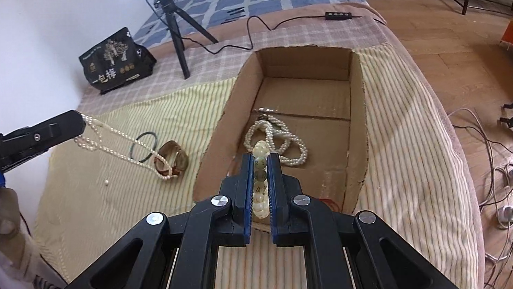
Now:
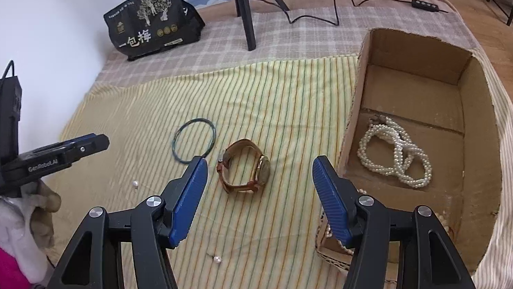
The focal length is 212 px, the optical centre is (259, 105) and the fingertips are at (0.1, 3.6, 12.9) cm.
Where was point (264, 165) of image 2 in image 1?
[181, 157]
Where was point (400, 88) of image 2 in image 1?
[288, 91]
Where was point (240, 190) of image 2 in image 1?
[168, 175]
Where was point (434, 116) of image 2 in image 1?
[316, 109]
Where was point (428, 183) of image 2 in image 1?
[304, 162]
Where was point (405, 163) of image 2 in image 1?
[281, 147]
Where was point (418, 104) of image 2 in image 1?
[303, 102]
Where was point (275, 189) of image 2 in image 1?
[190, 173]
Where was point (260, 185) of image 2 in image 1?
[181, 170]
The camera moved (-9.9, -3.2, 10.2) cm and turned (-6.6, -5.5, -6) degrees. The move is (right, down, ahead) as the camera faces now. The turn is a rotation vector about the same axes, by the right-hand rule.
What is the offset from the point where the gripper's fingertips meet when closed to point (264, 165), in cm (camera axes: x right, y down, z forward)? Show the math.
In image 1: (181, 157)
Lens distortion: too large to triangulate
Estimated depth ≈ 21.5 cm
Right of the camera ≈ 0.5 cm
Down from the camera ≈ 6.3 cm
Offset = (right, down, depth) - fingertips = (0.5, 6.3, 21.5) - (0.1, 3.6, 12.9) = (0.4, 2.7, 8.6) cm
Between the fingers? no
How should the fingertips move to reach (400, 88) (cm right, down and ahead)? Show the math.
In image 1: (288, 91)
Lens distortion: too large to triangulate
Estimated depth ≈ 23.0 cm
Right of the camera ≈ 18.2 cm
Down from the camera ≈ -2.2 cm
Offset = (right, down, depth) - fingertips = (18.2, -2.2, 23.0) - (0.1, 3.6, 12.9) = (18.1, -5.8, 10.1) cm
Between the fingers? no
